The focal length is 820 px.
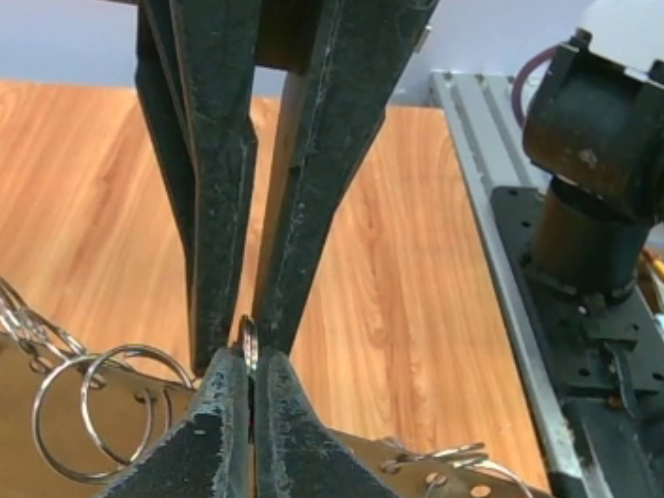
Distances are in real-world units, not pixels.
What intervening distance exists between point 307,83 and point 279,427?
2.50 inches

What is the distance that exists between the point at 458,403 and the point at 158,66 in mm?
298

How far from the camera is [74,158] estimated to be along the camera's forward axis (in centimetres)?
58.5

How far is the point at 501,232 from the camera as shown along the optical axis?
1.810 feet

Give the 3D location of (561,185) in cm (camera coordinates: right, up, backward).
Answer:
(13.1, 3.7, -48.4)

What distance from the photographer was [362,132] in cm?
14.4

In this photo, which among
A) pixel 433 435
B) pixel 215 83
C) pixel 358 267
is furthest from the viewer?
pixel 358 267

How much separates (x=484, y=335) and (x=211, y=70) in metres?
0.37

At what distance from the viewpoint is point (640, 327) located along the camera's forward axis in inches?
19.06

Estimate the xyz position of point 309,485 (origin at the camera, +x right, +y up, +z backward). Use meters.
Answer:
(-0.003, -0.025, -0.085)

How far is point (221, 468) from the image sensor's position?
89 mm

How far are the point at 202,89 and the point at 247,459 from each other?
6.7 centimetres

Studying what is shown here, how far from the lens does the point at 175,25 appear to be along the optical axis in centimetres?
13.2

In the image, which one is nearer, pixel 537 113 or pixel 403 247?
pixel 537 113

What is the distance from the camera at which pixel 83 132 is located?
0.62 m

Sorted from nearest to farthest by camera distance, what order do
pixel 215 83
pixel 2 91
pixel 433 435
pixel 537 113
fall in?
pixel 215 83, pixel 433 435, pixel 537 113, pixel 2 91

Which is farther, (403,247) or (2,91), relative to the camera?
(2,91)

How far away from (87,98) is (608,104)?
1.382 feet

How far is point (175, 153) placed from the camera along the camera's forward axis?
0.18 meters

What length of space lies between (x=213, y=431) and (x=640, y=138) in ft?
1.20

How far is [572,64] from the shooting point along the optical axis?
43.5 centimetres

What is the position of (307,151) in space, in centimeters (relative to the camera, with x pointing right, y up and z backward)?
(-0.5, 1.7, -14.2)

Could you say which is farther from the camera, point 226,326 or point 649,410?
point 649,410
